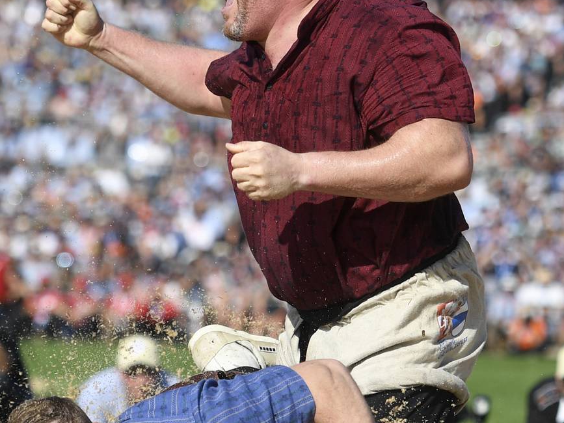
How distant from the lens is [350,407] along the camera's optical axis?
734cm

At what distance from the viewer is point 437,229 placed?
8.44 meters

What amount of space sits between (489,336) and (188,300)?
4.62m

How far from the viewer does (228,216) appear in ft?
134

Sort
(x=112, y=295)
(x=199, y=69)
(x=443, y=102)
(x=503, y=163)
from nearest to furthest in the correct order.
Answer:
(x=443, y=102) < (x=199, y=69) < (x=112, y=295) < (x=503, y=163)

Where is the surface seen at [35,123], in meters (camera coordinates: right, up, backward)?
(-4.18, 1.49, -45.41)

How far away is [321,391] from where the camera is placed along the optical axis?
24.1 feet

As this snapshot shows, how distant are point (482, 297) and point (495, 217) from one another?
98.9ft

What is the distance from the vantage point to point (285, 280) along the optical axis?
8.43 meters

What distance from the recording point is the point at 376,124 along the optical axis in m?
7.79

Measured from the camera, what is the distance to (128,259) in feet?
125

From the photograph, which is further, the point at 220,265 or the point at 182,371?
the point at 220,265

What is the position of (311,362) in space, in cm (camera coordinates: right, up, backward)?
(8, -43, -754)

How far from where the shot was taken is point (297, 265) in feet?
27.3

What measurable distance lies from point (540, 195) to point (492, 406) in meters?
14.9

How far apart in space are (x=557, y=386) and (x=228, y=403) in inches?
444

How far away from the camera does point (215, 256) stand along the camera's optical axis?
39029 millimetres

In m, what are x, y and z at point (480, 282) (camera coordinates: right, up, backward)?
(0.66, -0.24, -8.88)

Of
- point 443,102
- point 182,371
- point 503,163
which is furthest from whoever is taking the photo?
point 503,163

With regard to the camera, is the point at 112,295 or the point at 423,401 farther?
the point at 112,295

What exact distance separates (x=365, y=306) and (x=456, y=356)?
425mm

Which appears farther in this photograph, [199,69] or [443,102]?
[199,69]

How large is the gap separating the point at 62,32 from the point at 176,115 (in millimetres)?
35726
